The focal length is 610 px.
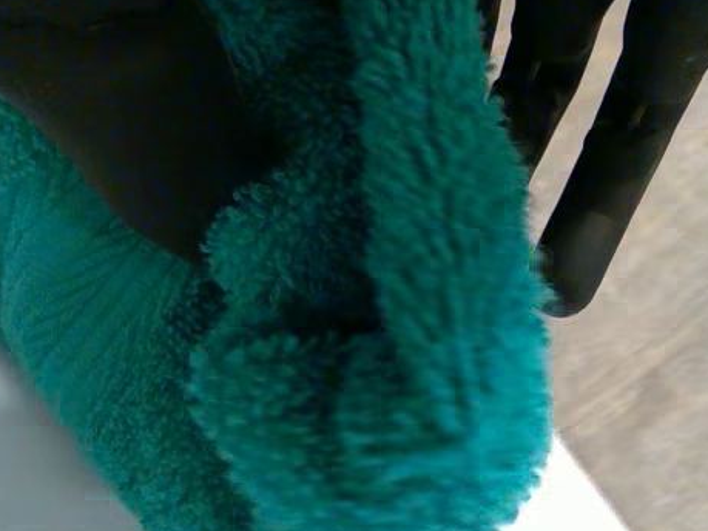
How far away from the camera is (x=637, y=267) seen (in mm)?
633

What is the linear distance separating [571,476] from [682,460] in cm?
11.8

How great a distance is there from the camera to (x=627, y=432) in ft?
1.94

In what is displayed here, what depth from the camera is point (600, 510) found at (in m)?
0.53

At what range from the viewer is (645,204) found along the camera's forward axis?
647 millimetres

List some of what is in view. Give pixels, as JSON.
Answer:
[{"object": "green towel", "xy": [349, 378]}]

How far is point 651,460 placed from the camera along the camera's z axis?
1.879 ft

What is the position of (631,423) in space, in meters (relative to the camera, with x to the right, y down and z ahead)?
(0.279, 0.159, 0.593)

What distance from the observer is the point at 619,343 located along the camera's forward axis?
2.038 ft

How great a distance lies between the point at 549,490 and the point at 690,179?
15.06 inches

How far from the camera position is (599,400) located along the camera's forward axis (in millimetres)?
615

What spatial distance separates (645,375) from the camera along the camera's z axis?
59.9 cm

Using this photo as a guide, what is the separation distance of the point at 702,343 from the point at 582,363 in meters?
0.12

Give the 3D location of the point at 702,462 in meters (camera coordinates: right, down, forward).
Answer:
(0.329, 0.185, 0.549)
